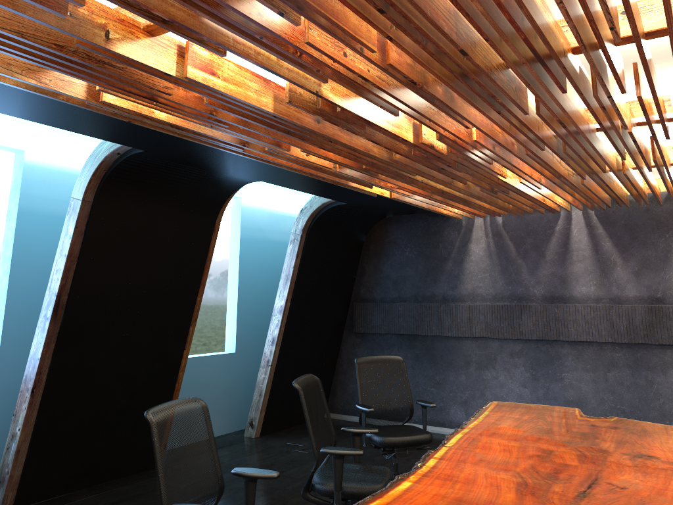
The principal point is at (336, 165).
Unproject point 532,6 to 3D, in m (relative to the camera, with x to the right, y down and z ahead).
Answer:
(0.80, -0.65, 2.35)

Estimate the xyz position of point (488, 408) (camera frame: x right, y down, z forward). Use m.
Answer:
(1.41, 2.25, 5.35)

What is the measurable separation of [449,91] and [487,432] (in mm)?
2670

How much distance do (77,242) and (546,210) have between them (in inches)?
227

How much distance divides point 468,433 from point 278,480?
249 centimetres

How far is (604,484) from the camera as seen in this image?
123 inches

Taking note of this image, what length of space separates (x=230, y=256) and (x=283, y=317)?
1.37 m

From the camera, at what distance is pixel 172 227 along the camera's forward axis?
19.6ft

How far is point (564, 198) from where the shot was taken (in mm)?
6538

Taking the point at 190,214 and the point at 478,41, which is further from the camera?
the point at 190,214

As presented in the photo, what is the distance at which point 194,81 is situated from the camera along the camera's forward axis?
302 centimetres

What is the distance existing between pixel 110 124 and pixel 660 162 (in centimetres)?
472

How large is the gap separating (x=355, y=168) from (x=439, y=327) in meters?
4.13

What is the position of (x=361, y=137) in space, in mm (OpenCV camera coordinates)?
(190, -217, 4436)

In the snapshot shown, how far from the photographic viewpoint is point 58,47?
267cm

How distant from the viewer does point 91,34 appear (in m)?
2.59

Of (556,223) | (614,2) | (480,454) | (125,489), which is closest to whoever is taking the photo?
(614,2)

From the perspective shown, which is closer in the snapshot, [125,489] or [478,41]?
[478,41]

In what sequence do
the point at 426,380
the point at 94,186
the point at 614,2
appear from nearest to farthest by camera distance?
1. the point at 614,2
2. the point at 94,186
3. the point at 426,380

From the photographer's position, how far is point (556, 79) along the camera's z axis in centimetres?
298

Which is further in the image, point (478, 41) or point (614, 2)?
point (478, 41)

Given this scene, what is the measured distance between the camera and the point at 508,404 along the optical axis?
5.52 m

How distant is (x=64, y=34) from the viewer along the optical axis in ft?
8.88
